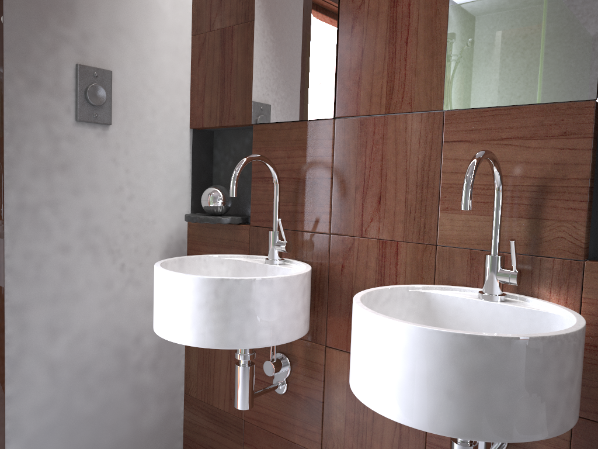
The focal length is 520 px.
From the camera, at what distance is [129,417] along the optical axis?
5.64ft

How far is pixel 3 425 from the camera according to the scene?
1.41 m

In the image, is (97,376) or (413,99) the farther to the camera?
(97,376)

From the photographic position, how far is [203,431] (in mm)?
1821

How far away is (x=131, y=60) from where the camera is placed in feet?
5.34

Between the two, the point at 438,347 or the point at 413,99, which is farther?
the point at 413,99

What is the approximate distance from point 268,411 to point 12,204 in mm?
951

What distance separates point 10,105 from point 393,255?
3.53 ft

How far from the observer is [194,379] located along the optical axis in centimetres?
185

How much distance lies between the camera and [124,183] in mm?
1639

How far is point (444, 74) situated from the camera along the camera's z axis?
121 cm

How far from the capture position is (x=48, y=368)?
150cm

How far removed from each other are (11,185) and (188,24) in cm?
81

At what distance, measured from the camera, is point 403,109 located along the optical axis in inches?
50.4

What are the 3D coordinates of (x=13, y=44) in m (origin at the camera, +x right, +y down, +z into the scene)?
(-0.75, -0.47, 1.36)

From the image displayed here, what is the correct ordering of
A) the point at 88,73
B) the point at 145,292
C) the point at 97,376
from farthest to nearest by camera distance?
the point at 145,292 > the point at 97,376 > the point at 88,73

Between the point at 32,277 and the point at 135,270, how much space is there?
323mm

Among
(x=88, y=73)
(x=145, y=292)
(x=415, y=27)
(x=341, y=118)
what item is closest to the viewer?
(x=415, y=27)

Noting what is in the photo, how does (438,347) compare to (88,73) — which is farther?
(88,73)

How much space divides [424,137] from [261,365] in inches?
33.9

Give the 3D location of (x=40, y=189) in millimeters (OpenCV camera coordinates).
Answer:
(-720, -98, 1442)

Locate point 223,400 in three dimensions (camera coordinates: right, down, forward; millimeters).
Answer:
(-253, 592, 1746)

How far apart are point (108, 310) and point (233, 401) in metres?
0.51
